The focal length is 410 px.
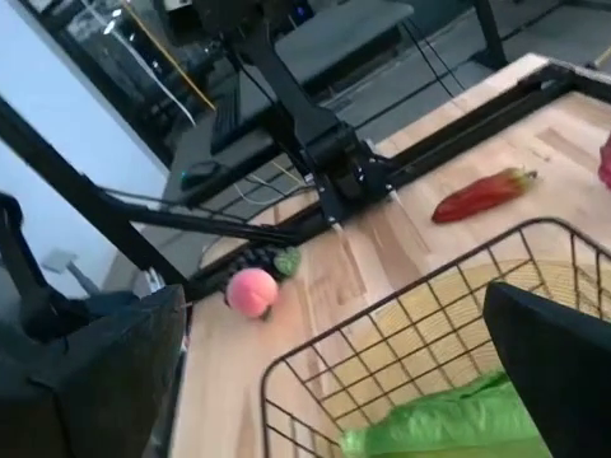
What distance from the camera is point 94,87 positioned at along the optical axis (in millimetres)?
3458

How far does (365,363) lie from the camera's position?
0.465 meters

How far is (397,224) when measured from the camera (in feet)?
2.033

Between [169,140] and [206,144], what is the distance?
2.785 meters

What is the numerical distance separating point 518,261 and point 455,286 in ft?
0.244

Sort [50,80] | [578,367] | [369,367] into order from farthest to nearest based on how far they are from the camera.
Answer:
1. [50,80]
2. [369,367]
3. [578,367]

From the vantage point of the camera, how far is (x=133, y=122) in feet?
12.123

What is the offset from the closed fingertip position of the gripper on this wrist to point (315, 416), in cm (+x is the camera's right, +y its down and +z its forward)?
(0.1, 19.0, 34.6)

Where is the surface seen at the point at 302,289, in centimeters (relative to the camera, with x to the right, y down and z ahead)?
(-0.5, 9.2, 62.9)

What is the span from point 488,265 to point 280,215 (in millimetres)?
437

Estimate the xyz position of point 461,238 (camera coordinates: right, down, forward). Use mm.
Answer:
(202, 12, 533)

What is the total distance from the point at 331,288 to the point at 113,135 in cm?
348.2

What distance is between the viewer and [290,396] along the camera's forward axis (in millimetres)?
494

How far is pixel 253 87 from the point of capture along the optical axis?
3.725 feet

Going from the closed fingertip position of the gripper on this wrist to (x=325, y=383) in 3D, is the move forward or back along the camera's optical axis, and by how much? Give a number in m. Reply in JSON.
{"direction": "forward", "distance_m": 0.372}

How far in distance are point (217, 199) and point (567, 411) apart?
40.99 inches

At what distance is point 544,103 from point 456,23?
3.063 metres

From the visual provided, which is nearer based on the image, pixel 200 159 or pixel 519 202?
pixel 519 202

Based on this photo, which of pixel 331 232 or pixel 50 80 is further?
pixel 50 80

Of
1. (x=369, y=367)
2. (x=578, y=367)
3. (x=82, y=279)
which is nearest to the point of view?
(x=578, y=367)

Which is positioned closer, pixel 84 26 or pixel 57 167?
pixel 57 167

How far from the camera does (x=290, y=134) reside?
101.4 centimetres

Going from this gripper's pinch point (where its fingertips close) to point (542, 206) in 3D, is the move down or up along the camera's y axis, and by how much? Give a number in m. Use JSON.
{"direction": "up", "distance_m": 0.046}

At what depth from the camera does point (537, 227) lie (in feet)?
1.578

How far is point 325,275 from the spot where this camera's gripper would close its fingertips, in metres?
0.519

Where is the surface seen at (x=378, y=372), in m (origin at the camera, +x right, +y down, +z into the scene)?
(0.080, 0.156, 0.446)

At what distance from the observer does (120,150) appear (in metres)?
3.520
